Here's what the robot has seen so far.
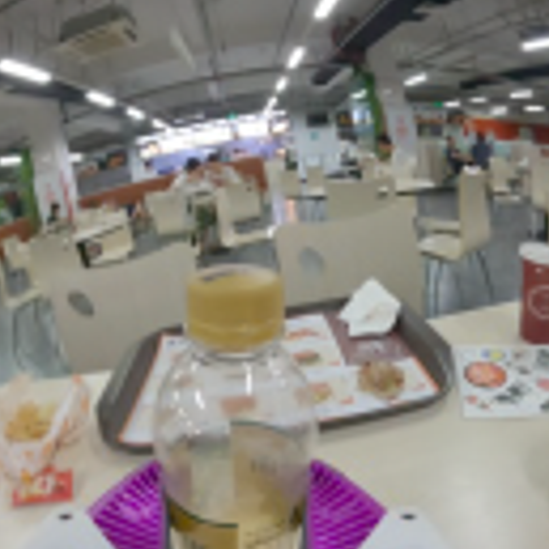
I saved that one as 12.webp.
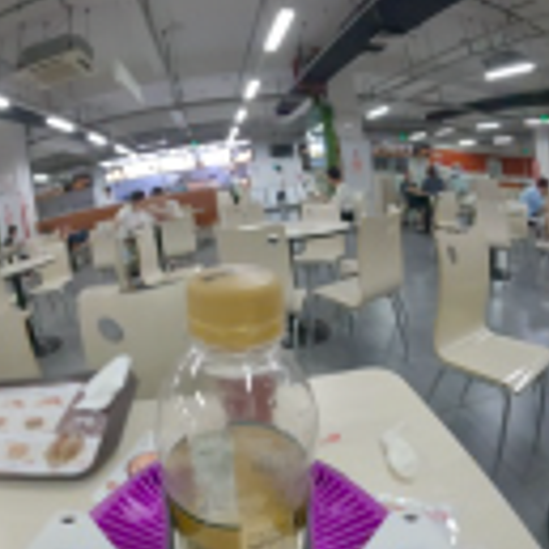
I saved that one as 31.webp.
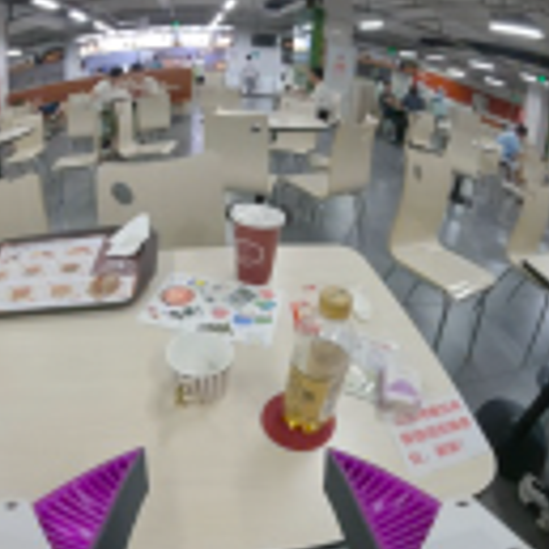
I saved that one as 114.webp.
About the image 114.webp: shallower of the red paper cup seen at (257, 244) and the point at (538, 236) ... The red paper cup seen at (257, 244).
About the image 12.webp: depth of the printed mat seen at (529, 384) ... 13.6 in.
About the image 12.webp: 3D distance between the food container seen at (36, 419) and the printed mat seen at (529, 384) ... 23.0 in.
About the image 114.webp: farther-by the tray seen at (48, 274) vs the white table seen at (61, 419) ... 9.9 in.
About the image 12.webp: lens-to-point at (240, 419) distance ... 3.4 in.
